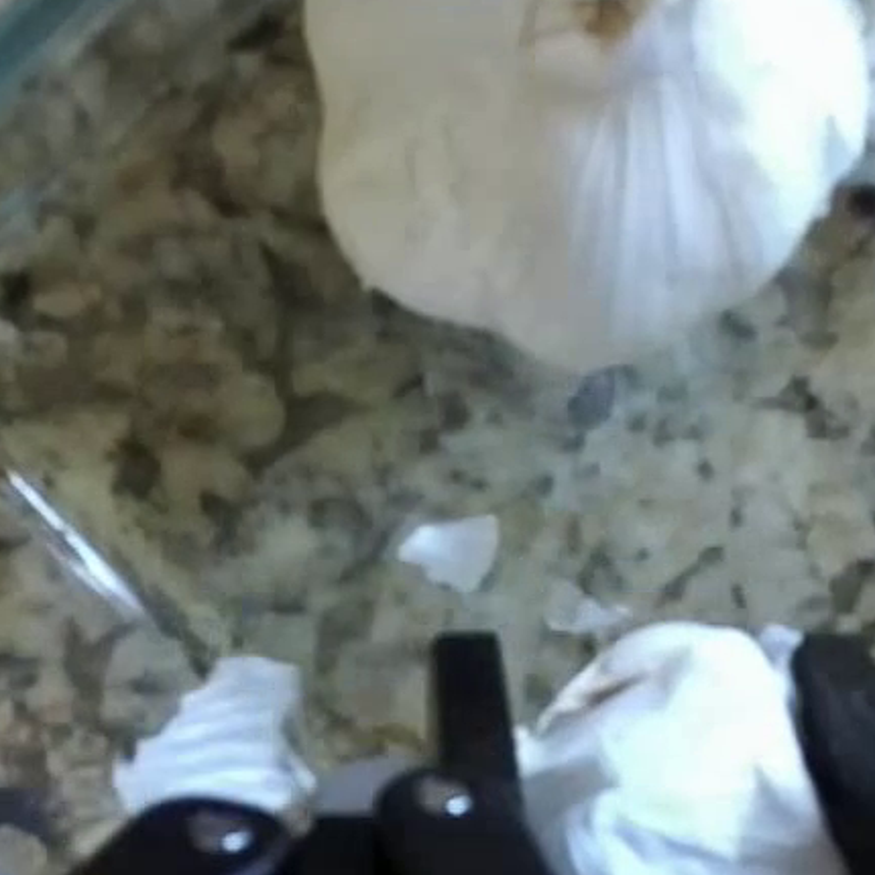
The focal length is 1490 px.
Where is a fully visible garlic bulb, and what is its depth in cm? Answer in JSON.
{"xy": [585, 31], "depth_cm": 14.4}
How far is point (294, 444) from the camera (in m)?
0.21
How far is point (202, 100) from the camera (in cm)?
19.2
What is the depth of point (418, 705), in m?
0.23
